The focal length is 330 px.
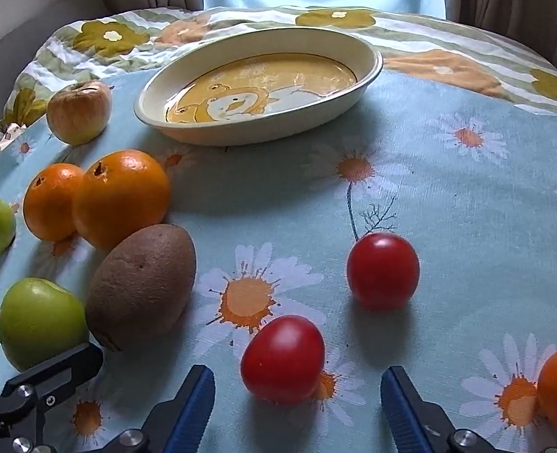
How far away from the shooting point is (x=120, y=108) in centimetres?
32.7

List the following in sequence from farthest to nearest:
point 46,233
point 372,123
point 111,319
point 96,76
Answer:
point 96,76 > point 372,123 > point 46,233 > point 111,319

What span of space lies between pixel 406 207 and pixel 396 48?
0.78 m

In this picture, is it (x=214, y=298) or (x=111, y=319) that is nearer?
(x=111, y=319)

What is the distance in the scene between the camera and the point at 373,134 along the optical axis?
0.22m

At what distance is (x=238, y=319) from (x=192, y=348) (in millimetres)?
25

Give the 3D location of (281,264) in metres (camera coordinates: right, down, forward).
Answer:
(0.001, 0.019, 0.159)

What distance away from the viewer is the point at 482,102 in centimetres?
23.8

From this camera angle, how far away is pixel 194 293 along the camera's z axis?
0.16m

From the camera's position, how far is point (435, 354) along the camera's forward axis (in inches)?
4.67

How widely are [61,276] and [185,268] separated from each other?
0.11 m

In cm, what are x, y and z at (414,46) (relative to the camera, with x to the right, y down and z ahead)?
(34.8, -50.5, 74.1)

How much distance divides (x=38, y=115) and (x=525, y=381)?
120.7 cm

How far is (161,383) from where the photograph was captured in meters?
0.13

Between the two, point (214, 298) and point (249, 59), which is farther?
point (249, 59)

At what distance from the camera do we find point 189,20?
1146mm

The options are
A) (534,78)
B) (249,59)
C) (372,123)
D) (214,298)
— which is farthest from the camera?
(534,78)

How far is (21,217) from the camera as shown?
0.797 feet

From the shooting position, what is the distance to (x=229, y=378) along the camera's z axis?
0.416 ft

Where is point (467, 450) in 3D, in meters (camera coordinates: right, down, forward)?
(0.047, 0.053, 0.057)

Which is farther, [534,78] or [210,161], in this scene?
[534,78]

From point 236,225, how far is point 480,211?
0.455ft

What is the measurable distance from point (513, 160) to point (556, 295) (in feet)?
0.35
